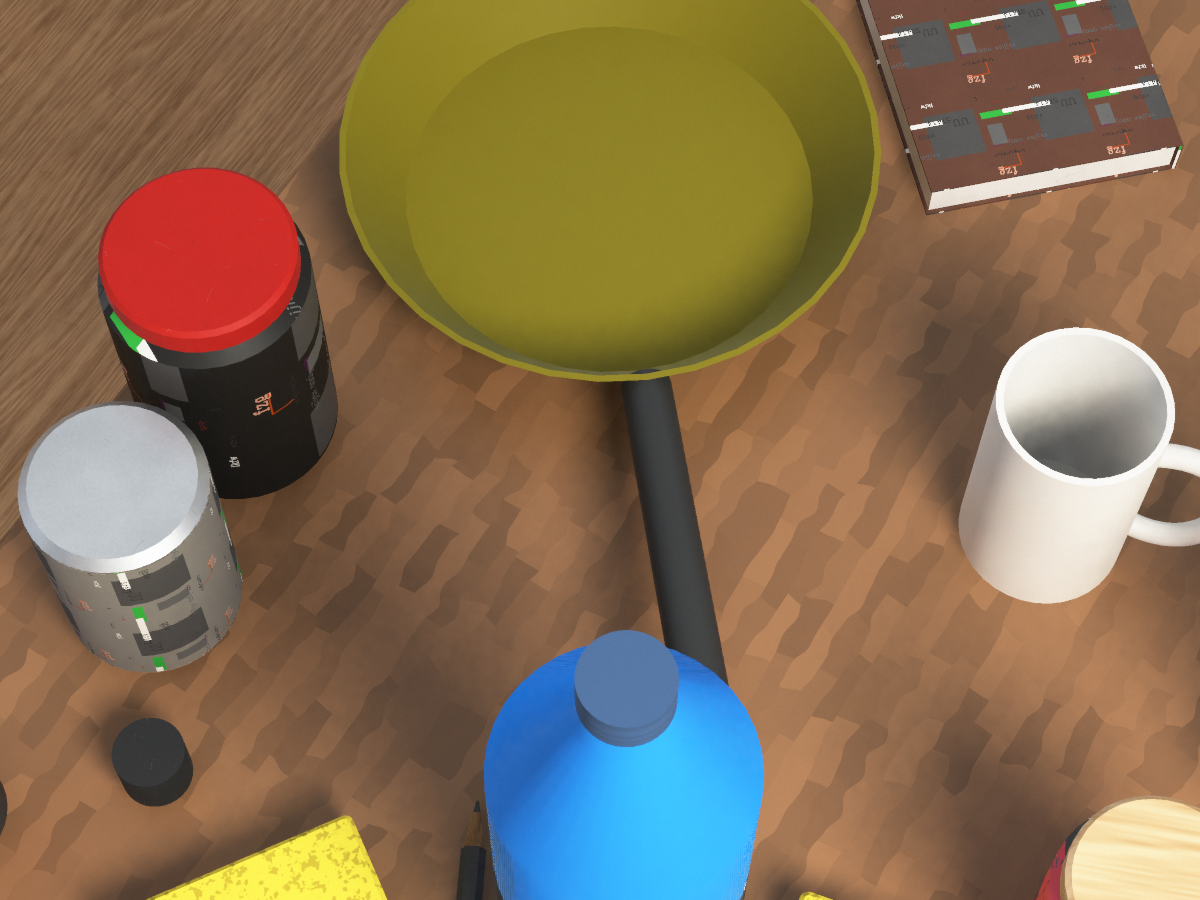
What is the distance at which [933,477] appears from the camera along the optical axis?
110.4cm

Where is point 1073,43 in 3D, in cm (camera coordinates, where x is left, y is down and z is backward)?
(-22.0, -18.9, -118.3)

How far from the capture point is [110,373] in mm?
2000

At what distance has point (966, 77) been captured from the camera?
1.17 meters

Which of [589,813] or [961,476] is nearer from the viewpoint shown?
[589,813]

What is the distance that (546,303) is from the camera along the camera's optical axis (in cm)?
113.8

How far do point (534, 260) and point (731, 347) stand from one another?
0.358ft

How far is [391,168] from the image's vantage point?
45.56 inches

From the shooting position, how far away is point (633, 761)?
744 millimetres

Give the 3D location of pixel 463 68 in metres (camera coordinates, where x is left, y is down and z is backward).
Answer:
(0.064, -0.178, -1.191)

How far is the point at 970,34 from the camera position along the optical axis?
1.19m

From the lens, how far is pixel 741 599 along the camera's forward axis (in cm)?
107.8

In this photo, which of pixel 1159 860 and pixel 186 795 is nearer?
pixel 1159 860

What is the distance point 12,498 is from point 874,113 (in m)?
1.01

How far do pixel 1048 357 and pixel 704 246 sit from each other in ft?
0.64

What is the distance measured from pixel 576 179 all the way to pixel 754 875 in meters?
0.34

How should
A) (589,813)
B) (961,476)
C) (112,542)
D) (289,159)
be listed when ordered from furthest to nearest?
1. (289,159)
2. (961,476)
3. (112,542)
4. (589,813)
